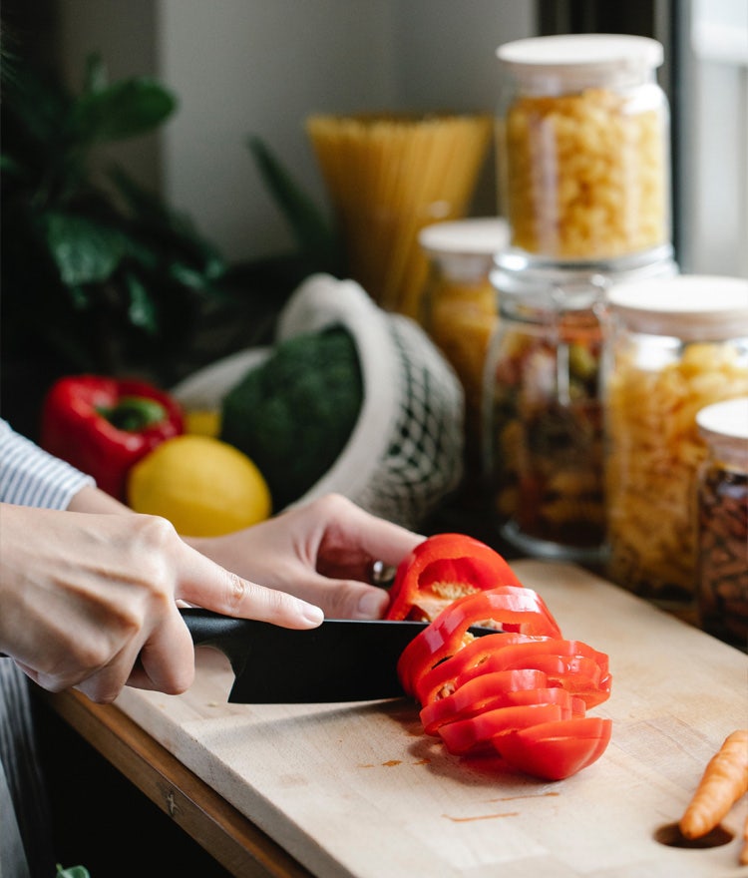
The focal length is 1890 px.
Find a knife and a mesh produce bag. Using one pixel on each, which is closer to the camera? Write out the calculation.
Knife: at (308, 658), depth ≈ 95.0 cm
Mesh produce bag: at (391, 402), depth ≈ 120.0 cm
Depths: 95.0 < 120.0
Closer: knife
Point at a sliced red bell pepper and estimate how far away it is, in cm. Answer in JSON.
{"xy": [498, 668], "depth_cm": 91.8}
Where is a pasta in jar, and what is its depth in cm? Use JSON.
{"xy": [585, 148], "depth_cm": 110.8}
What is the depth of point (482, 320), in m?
1.27
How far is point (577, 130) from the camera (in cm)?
110.9
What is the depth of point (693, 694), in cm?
96.6
